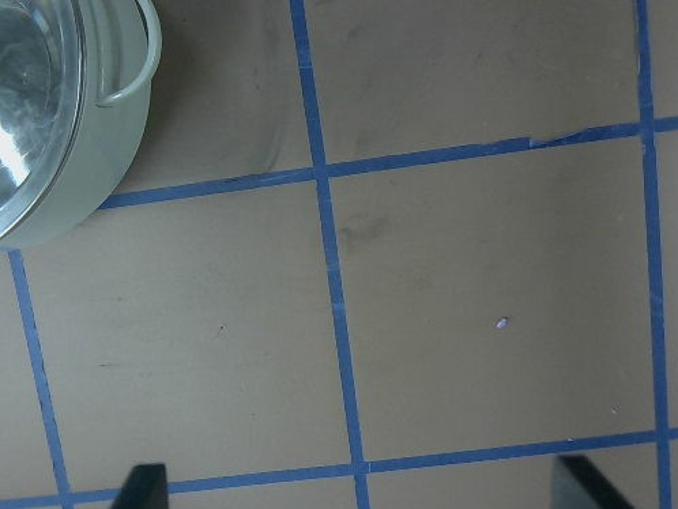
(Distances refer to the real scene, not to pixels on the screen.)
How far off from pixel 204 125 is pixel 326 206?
10.8 centimetres

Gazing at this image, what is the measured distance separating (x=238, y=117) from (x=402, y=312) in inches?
7.54

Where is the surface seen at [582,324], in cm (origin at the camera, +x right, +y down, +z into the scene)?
(18.4, 5.3, 48.6)

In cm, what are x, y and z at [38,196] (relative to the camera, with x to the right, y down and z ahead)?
(-16.3, -3.1, 33.4)

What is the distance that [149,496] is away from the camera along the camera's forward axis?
128 millimetres

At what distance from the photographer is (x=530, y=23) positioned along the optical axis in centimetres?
44.4

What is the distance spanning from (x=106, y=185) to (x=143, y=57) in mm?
90

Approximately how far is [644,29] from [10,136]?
0.443 metres

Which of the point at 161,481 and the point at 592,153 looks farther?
the point at 592,153

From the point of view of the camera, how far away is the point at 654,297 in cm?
48.2

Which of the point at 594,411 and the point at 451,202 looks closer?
the point at 451,202

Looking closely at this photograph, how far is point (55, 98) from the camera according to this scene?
1.292 ft

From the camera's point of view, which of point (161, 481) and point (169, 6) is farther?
point (169, 6)

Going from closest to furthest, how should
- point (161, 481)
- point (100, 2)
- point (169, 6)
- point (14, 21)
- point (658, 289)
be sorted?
point (161, 481)
point (100, 2)
point (14, 21)
point (169, 6)
point (658, 289)

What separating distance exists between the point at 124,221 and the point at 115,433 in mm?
175

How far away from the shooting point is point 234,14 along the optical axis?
1.454ft

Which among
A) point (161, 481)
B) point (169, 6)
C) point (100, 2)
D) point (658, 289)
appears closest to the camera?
point (161, 481)

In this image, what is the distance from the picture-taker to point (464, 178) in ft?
1.526

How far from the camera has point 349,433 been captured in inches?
19.89

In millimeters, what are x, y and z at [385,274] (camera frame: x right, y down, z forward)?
(35, 15, 480)

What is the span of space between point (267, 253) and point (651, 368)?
0.306 m

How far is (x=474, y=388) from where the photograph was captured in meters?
0.497

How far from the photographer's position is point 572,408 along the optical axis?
499 mm
